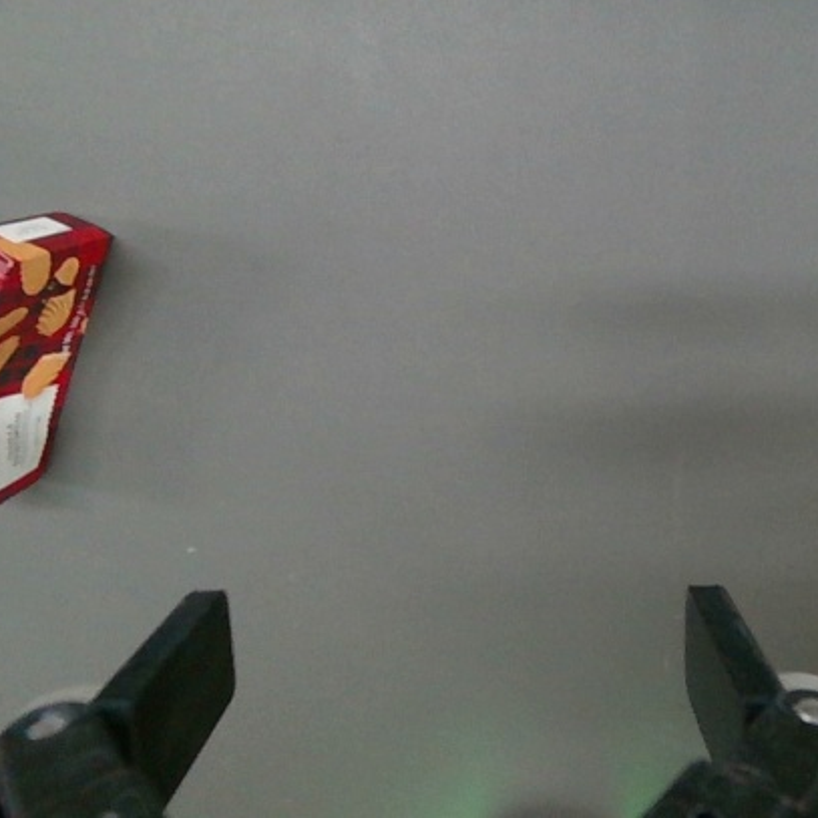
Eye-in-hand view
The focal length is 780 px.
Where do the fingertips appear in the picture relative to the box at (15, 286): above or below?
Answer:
Below
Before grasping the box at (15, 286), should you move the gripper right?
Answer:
No
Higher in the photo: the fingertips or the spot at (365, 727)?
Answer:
The fingertips
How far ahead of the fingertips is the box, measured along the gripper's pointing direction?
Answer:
31.9 centimeters
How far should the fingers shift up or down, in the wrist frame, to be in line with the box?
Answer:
Up: 3.7 centimeters
